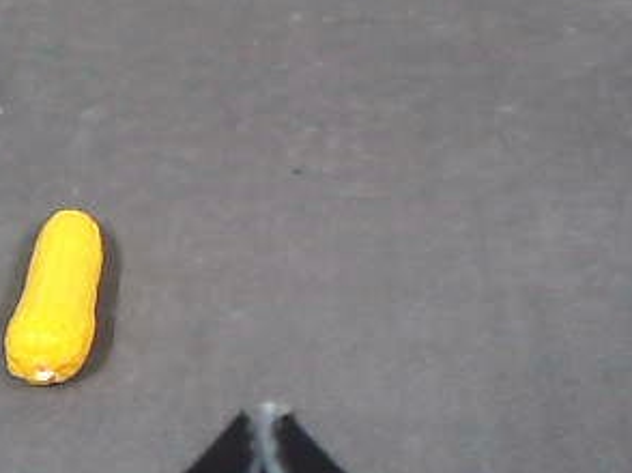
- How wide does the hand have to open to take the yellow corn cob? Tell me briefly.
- 0.041 m wide.
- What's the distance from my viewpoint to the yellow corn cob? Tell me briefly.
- Roughly 0.517 m.
